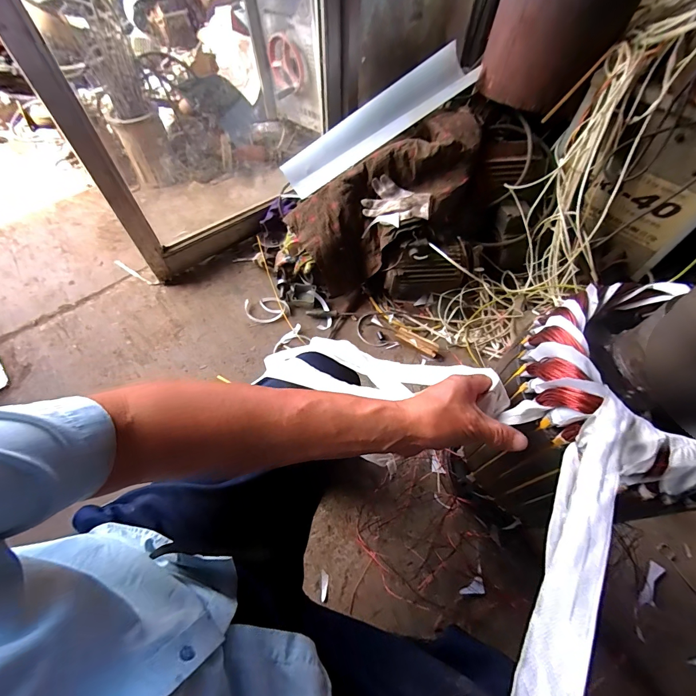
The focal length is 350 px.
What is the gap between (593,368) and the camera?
315 millimetres

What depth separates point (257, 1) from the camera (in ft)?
3.786

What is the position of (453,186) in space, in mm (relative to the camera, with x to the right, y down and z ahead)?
(298, -454, 982)

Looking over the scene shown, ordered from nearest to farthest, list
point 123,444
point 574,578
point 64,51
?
point 574,578 < point 123,444 < point 64,51

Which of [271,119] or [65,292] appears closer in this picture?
[65,292]

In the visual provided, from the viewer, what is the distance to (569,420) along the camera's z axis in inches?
13.00

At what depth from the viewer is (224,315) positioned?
3.580 feet

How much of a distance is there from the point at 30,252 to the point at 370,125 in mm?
1279

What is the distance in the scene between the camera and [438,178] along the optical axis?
988mm

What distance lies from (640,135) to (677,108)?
2.90 inches

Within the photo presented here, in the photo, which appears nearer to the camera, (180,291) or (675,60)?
(675,60)

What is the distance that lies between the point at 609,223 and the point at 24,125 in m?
2.512

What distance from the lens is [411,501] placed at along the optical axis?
83.7cm

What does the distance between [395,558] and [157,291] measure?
3.466 ft

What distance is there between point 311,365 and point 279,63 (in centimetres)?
132.7

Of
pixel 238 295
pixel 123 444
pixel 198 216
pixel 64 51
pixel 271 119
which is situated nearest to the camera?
pixel 123 444

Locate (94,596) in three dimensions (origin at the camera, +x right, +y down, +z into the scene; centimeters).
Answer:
(-20.1, 19.6, 27.6)

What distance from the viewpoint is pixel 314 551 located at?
30.65 inches

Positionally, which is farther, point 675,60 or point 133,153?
point 133,153

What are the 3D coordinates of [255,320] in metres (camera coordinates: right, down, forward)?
(-0.290, -0.087, 1.092)

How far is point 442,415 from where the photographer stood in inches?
12.37

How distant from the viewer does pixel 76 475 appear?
0.251m

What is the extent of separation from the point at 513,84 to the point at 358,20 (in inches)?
18.48
